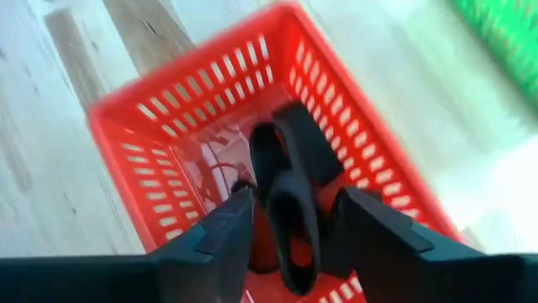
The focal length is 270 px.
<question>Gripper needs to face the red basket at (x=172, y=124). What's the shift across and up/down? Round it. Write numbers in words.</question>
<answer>left by seven centimetres, then up by one centimetre</answer>
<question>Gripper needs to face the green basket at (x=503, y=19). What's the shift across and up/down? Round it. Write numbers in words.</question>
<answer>right by thirteen centimetres, then up by seven centimetres</answer>
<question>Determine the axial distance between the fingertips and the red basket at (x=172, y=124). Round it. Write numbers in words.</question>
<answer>six centimetres</answer>
